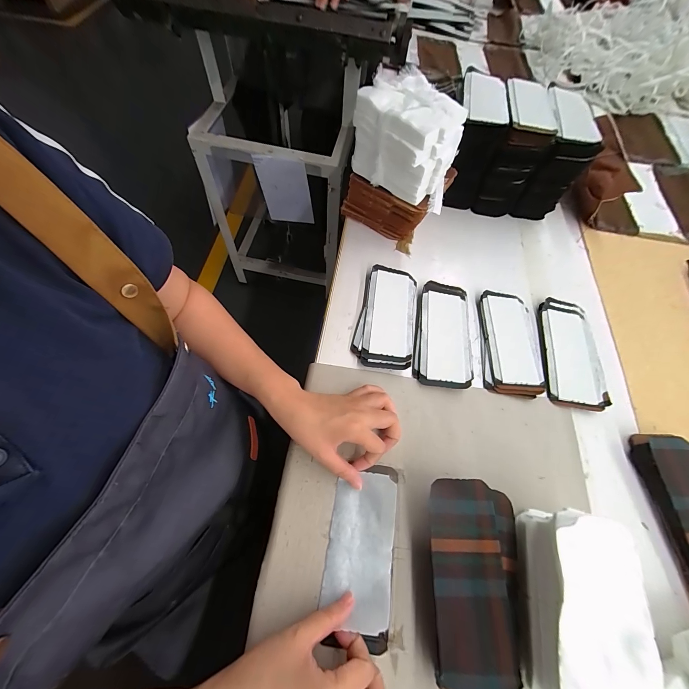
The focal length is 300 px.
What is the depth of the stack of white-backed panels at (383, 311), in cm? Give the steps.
Edges: (389, 268), (378, 368)
Actual span ≈ 15.3 cm
Span in the image = sqrt((389 - 378)^2 + (368 - 268)^2) = 101 px
Distance from the camera = focal length * actual span / span in the image = 300 * 15.3 / 101 = 45.4 cm
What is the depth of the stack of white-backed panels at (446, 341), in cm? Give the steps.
Edges: (450, 286), (442, 387)
Actual span ≈ 15.2 cm
Span in the image = sqrt((450 - 442)^2 + (387 - 286)^2) = 101 px
Distance from the camera = focal length * actual span / span in the image = 300 * 15.2 / 101 = 45.1 cm
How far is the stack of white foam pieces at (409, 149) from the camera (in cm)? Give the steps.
Edges: (419, 71), (386, 190)
Actual span ≈ 17.7 cm
Span in the image = sqrt((419 - 386)^2 + (190 - 71)^2) = 123 px
Distance from the camera = focal length * actual span / span in the image = 300 * 17.7 / 123 = 43.2 cm
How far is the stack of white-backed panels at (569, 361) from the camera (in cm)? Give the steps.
Edges: (552, 297), (582, 408)
Actual span ≈ 17.3 cm
Span in the image = sqrt((582 - 552)^2 + (408 - 297)^2) = 115 px
Distance from the camera = focal length * actual span / span in the image = 300 * 17.3 / 115 = 45.1 cm
